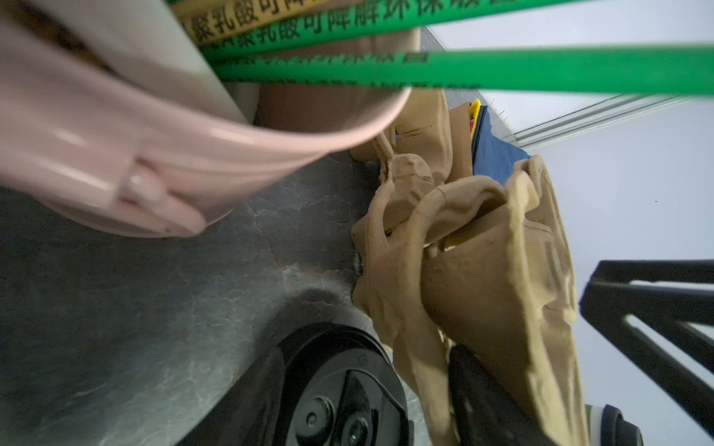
From the viewpoint, the spot at pixel (590, 127) is farther than the spot at pixel (630, 413) by approximately 0.107 m.
The actual distance between the spot at pixel (308, 362) and the spot at pixel (630, 413) is close to 0.612 m.
The camera depth at the spot at pixel (88, 402) is 0.093 m.
The estimated depth of the spot at pixel (277, 399) from the camera is 0.090 m.
Measured from the camera, the farther of the spot at pixel (162, 254) and the spot at pixel (233, 238) is the spot at pixel (233, 238).
The image puts the spot at pixel (308, 362) at a depth of 0.122 m.
